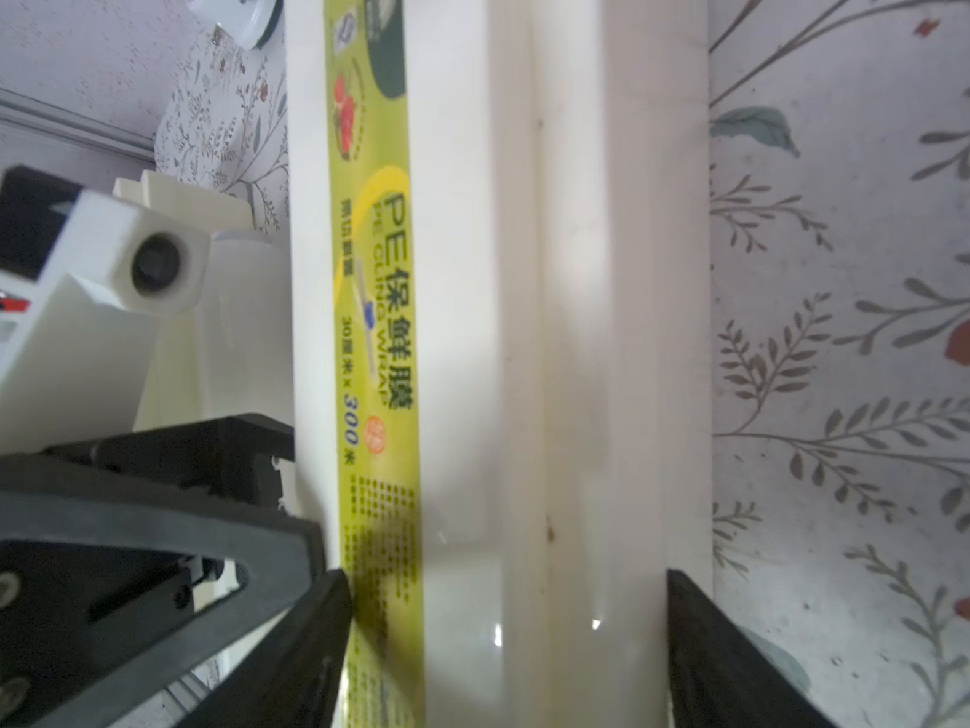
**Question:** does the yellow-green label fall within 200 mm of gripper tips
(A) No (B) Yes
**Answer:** (B)

